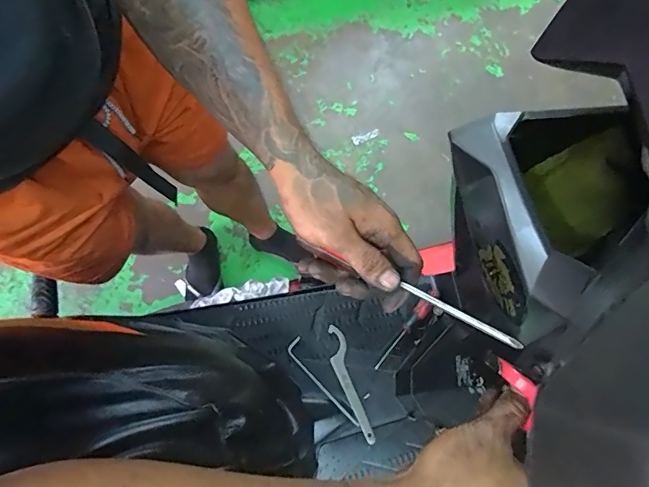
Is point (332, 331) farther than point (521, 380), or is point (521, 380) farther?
point (332, 331)

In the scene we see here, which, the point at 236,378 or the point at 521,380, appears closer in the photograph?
the point at 521,380

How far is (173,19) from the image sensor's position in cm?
34.4

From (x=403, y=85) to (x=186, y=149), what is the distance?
38.52 inches

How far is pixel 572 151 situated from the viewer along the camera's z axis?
1.216ft

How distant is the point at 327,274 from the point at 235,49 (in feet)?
0.626

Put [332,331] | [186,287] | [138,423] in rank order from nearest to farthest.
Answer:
[138,423]
[332,331]
[186,287]

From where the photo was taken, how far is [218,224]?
1291 mm

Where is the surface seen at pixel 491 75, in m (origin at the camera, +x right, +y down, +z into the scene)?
(0.546, -0.548, 1.444)

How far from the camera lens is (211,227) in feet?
4.213

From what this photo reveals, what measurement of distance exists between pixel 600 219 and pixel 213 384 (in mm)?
348

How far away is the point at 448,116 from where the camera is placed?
1.411 meters

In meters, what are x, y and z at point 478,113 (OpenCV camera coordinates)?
(0.485, -0.407, 1.389)

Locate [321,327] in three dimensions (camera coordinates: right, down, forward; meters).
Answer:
(-0.004, 0.137, 0.732)

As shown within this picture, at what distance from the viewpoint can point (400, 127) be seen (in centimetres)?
143.1

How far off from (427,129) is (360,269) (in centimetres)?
117.0

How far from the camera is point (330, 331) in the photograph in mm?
732

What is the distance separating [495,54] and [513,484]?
58.72 inches

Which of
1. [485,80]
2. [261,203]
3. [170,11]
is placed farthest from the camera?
[485,80]

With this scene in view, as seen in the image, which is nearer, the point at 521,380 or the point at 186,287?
the point at 521,380

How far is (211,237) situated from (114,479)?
1034 mm

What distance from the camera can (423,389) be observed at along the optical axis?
2.114 feet

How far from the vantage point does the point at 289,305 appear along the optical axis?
2.406 ft
